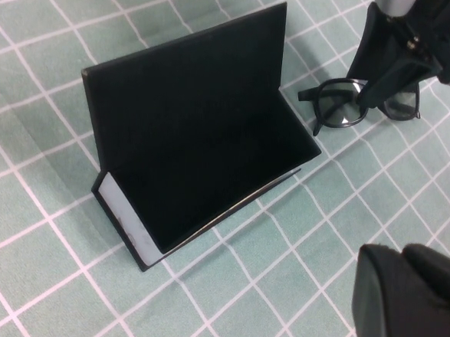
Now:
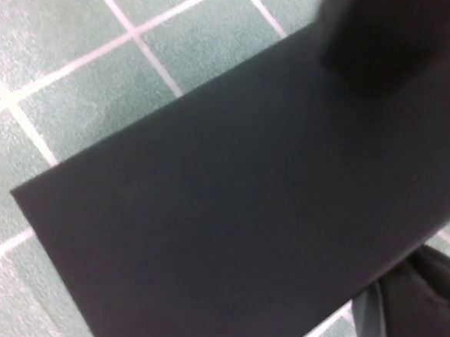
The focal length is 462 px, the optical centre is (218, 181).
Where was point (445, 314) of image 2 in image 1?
on the gripper
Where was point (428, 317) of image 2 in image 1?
on the gripper
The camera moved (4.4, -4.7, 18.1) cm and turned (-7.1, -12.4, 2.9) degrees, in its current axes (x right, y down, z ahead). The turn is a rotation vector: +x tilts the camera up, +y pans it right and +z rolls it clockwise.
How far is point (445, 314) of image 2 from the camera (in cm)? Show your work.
Match in image 1: it moves with the camera, so can't triangulate
Depth ≈ 7.6 cm
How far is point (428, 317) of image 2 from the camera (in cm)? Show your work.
Match in image 1: it moves with the camera, so can't triangulate
Depth ≈ 7.4 cm
